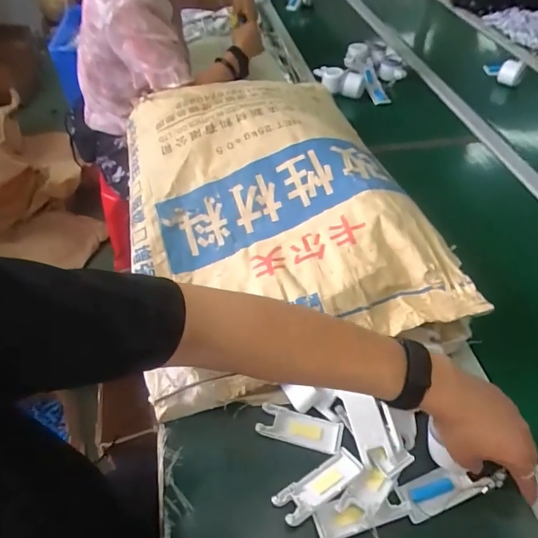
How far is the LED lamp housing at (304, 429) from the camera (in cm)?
54.2
